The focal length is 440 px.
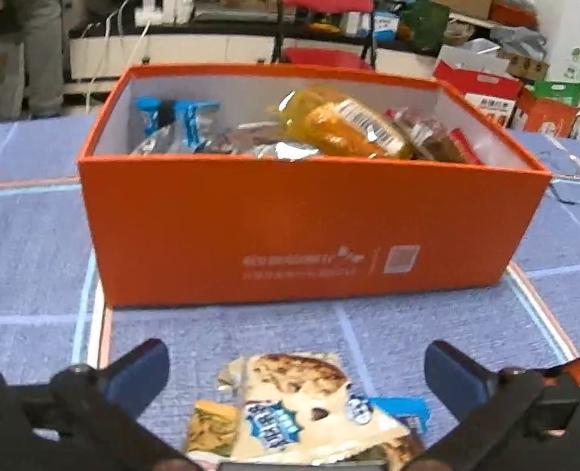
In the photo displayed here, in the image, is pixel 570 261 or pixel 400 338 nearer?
pixel 400 338

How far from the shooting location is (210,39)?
1.34 m

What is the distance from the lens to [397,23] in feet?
4.66

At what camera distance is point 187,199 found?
0.689 ft

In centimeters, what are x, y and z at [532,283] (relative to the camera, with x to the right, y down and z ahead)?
(19.5, 3.8, 31.1)

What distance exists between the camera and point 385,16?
55.20 inches

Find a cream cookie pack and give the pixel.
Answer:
(296, 406)

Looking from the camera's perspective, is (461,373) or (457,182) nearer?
(461,373)

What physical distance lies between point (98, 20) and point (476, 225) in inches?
60.37

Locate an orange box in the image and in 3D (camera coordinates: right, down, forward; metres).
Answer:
(308,226), at (0.010, -0.005, 0.233)

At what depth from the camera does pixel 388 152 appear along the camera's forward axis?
282 mm

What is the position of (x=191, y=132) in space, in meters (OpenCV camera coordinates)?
(-0.073, -0.076, 0.309)

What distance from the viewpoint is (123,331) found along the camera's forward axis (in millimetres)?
238

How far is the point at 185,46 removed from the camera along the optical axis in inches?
52.84

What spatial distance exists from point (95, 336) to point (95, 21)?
147.2 centimetres

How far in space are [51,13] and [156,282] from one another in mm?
1270

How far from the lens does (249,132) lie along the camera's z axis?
0.29 metres

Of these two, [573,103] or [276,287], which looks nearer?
[276,287]

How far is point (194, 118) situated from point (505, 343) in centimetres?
27.2
